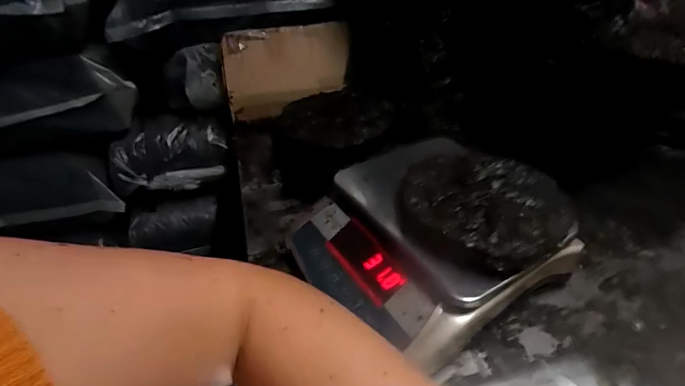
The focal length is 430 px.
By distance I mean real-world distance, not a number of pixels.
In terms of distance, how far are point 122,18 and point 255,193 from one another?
0.45 metres

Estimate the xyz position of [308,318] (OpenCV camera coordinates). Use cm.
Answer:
(-2.1, 7.8, 26.5)

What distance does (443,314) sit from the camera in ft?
1.60

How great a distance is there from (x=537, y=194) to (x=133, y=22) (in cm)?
83.1

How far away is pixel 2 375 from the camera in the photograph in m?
0.15

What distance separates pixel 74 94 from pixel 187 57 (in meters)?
0.24

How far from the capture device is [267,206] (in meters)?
0.77

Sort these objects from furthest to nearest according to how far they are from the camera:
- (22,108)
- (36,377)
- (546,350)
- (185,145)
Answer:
(185,145)
(22,108)
(546,350)
(36,377)

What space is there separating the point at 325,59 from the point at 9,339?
93.8cm

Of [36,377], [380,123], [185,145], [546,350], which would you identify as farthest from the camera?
[185,145]

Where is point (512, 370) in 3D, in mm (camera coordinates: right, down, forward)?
(203, 211, 511)

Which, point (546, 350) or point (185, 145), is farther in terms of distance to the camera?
point (185, 145)

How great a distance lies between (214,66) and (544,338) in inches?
33.48

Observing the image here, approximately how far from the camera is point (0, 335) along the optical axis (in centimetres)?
15.6

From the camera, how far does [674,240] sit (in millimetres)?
669

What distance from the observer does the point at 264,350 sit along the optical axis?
0.838 ft

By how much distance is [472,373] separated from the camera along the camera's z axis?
0.51 meters

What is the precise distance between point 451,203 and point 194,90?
710mm

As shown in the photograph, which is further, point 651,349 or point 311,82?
point 311,82

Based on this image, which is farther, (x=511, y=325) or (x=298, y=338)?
(x=511, y=325)

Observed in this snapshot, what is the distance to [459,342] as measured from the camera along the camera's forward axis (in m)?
0.49

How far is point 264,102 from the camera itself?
100.0 centimetres

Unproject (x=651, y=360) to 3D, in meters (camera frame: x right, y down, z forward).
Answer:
(0.372, 0.201, 0.517)
